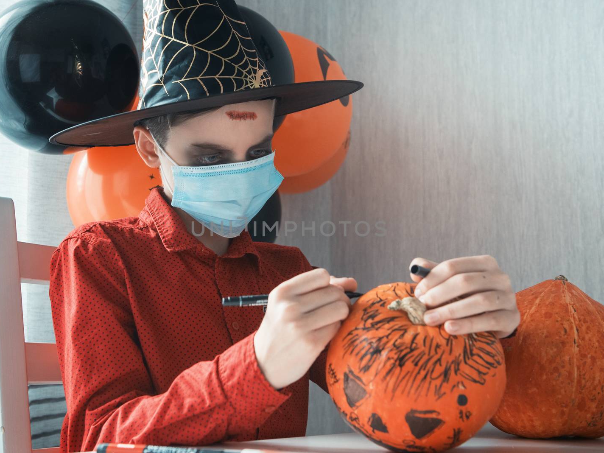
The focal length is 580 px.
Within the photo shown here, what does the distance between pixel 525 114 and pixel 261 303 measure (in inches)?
43.7

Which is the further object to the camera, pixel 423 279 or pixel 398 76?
pixel 398 76

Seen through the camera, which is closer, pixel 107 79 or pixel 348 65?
pixel 107 79

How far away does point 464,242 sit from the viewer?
1646mm

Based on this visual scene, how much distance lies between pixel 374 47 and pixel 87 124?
3.96 feet

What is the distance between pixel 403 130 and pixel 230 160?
0.91m

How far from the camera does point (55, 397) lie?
164cm

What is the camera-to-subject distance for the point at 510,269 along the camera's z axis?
1.52 m

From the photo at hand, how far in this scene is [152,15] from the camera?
1.13m

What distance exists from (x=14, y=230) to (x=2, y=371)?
23 cm

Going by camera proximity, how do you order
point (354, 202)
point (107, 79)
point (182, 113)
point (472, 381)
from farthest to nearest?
1. point (354, 202)
2. point (107, 79)
3. point (182, 113)
4. point (472, 381)

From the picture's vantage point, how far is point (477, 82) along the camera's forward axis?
1639 mm

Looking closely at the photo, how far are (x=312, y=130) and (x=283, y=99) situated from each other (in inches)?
13.2

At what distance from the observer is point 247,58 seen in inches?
44.4

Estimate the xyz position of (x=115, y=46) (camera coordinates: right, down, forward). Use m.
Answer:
(-0.44, -0.43, 1.36)

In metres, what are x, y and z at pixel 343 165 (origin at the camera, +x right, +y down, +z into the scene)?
(0.15, -0.22, 2.13)

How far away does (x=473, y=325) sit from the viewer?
632 mm

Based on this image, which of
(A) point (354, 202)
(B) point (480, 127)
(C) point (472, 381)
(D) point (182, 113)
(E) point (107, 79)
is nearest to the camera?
(C) point (472, 381)

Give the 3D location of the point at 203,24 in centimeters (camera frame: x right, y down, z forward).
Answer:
(-19, -38, 110)

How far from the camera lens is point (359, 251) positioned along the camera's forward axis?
2.06 meters

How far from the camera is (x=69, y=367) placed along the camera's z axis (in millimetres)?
881

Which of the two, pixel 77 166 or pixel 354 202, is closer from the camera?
pixel 77 166

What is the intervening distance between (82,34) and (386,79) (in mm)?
1009
